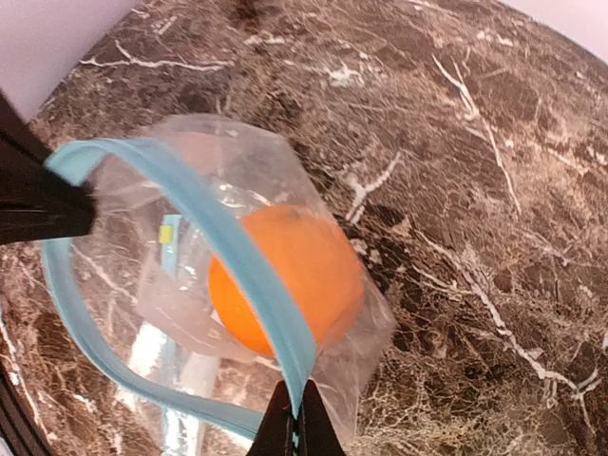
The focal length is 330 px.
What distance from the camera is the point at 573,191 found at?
203 millimetres

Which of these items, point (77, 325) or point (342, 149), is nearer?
point (77, 325)

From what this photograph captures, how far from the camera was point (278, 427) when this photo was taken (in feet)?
0.219

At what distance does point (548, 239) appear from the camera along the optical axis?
0.197 meters

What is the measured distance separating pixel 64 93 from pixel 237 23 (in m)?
0.271

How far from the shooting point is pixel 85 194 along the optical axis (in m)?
0.094

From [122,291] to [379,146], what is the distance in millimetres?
239

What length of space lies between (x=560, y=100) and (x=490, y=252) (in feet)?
0.624

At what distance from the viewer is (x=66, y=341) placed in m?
0.238

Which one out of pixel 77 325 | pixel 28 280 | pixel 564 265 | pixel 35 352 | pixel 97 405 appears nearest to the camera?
pixel 77 325

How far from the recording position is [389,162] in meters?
0.239

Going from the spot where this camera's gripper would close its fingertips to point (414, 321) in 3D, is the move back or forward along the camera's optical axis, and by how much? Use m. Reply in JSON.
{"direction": "forward", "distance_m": 0.107}

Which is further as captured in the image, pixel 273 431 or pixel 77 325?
pixel 77 325

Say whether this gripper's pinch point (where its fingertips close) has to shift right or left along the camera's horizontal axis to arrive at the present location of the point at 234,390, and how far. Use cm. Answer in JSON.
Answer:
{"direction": "left", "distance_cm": 4.3}

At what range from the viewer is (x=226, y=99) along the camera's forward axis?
0.940 ft

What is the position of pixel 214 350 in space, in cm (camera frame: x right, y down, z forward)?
(-5.7, 8.5, 21.3)

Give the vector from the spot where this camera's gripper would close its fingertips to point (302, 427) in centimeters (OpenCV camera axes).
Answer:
(0.1, -0.5, -2.7)

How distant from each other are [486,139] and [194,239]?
248mm

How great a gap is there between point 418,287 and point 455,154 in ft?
0.361

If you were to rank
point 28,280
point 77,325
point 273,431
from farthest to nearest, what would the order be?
1. point 28,280
2. point 77,325
3. point 273,431

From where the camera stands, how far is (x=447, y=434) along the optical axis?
0.563ft

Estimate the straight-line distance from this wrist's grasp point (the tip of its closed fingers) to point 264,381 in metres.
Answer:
0.125

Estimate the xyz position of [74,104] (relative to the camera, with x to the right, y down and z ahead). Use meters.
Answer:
(-0.293, -0.165, 0.343)

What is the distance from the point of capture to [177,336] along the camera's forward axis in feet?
0.716

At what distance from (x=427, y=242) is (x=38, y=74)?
577 millimetres

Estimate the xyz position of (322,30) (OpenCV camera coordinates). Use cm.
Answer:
(2.9, -20.7, 29.8)
